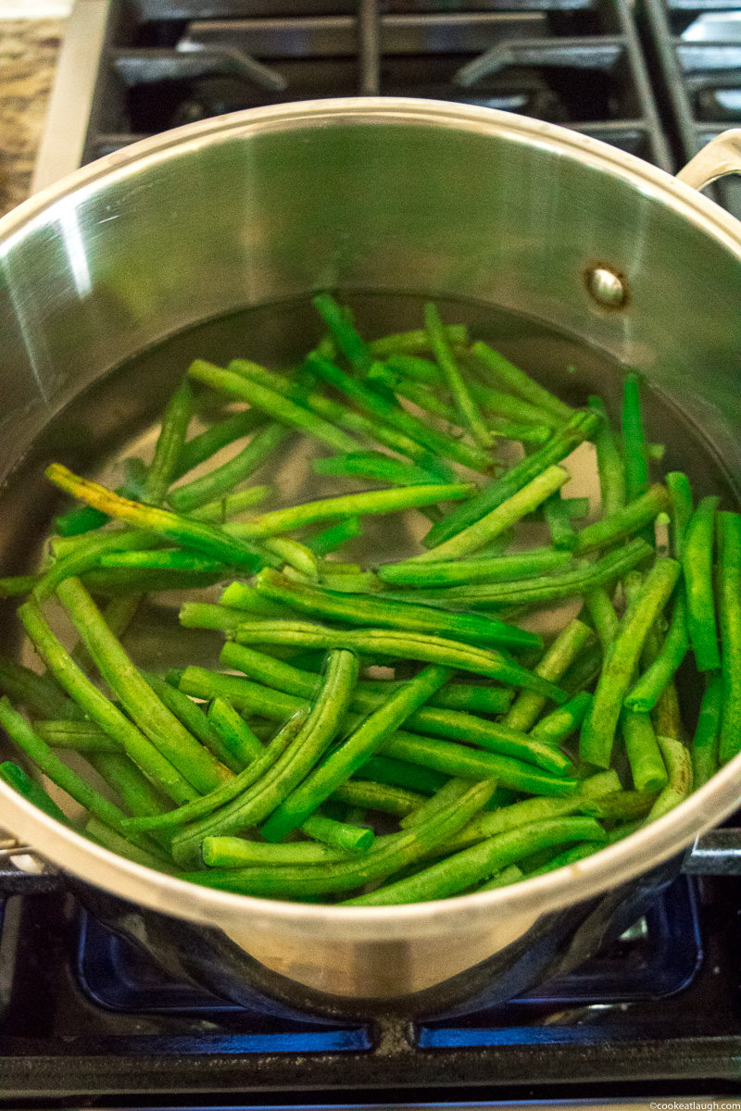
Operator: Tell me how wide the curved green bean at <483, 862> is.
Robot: 0.009 m
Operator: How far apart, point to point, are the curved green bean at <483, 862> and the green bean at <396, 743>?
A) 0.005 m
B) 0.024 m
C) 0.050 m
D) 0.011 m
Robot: C) 0.050 m
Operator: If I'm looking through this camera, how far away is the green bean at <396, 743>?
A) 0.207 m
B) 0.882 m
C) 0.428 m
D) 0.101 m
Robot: C) 0.428 m
